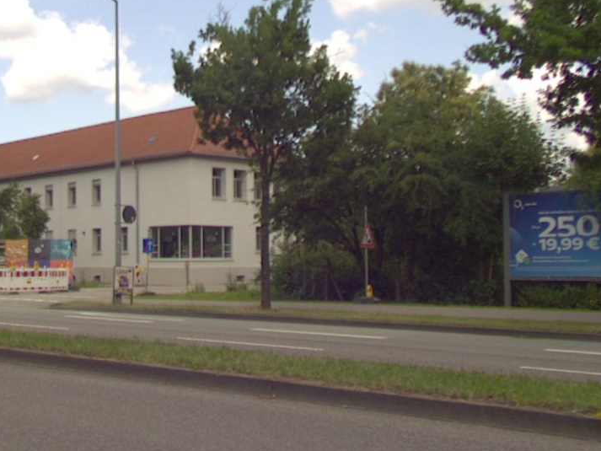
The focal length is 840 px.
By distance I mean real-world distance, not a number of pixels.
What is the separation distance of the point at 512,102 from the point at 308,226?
27.9 feet

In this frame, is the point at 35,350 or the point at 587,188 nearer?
the point at 35,350

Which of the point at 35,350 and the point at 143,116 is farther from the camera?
the point at 143,116

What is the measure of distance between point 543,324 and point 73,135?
5831 centimetres

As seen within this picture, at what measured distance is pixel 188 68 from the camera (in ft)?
76.5

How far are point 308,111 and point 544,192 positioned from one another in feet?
29.6

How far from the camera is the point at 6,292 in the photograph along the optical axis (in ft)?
114

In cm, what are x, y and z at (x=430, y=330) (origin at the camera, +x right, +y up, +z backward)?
(272, -221, -1889)

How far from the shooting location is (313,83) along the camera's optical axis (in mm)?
22964

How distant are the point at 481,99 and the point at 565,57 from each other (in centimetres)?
1437

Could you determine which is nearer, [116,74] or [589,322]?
[589,322]

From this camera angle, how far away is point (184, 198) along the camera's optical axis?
53506 mm

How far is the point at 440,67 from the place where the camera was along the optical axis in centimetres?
3268

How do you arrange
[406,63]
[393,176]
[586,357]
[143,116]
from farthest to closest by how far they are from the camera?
[143,116] → [406,63] → [393,176] → [586,357]

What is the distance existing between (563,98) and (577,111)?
0.63 metres

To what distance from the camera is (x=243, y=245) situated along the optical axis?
57192mm

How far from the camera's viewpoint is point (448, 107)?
30.4 meters

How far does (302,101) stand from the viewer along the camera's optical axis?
22.5 m

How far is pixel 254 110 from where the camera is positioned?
2211 cm

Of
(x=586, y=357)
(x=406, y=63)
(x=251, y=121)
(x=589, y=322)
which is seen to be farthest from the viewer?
(x=406, y=63)

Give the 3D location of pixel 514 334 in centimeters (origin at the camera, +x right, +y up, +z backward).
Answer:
(425, -215, -1804)

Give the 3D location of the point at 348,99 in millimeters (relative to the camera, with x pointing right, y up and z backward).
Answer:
(1161, 3152, -22174)

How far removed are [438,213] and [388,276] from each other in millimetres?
3767
